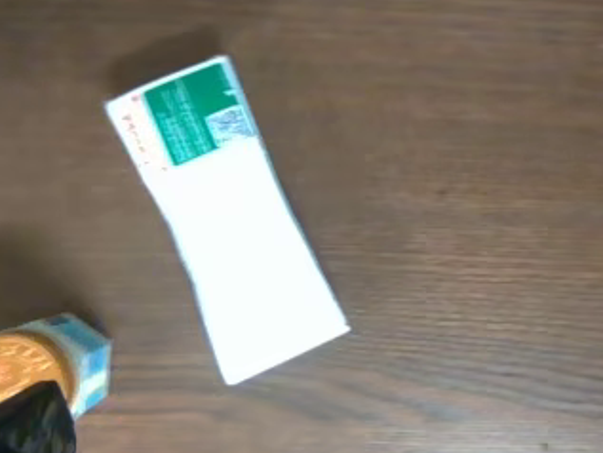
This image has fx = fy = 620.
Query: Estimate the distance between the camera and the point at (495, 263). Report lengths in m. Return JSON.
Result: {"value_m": 0.274}
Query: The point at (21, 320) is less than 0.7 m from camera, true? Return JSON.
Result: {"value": true}
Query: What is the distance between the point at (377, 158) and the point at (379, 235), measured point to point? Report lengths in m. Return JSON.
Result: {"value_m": 0.034}
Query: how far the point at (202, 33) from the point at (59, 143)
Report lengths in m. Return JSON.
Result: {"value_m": 0.079}
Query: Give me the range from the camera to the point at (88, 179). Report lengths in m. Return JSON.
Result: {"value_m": 0.278}
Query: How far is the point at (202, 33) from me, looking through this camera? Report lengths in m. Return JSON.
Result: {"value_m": 0.280}
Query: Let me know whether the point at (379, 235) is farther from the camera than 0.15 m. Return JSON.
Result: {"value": true}
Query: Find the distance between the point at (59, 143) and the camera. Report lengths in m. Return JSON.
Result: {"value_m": 0.279}
